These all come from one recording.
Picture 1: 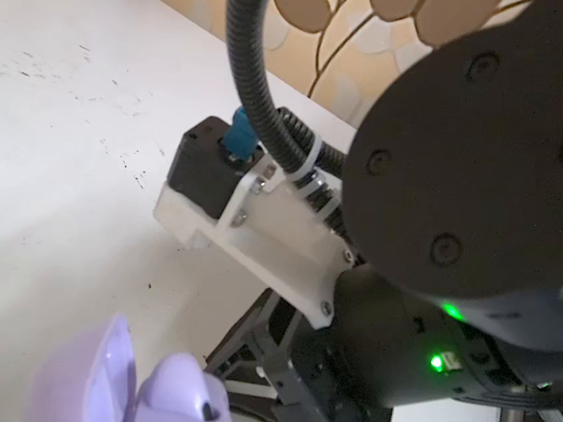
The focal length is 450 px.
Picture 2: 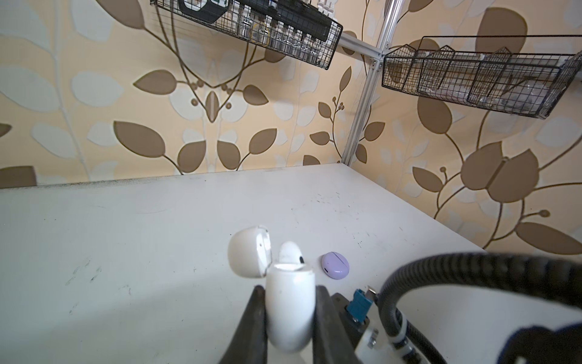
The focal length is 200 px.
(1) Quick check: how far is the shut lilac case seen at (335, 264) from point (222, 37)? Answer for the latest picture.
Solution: 54.5cm.
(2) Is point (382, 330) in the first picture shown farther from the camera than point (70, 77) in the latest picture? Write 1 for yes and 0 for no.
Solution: 0
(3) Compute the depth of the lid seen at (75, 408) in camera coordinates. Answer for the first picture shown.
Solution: 6.9cm.
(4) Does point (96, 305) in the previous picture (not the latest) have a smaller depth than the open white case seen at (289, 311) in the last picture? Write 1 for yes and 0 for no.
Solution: 0
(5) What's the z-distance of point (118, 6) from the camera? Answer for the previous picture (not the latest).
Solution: 60.0cm.
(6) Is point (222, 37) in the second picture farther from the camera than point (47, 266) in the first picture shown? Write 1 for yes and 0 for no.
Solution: 1
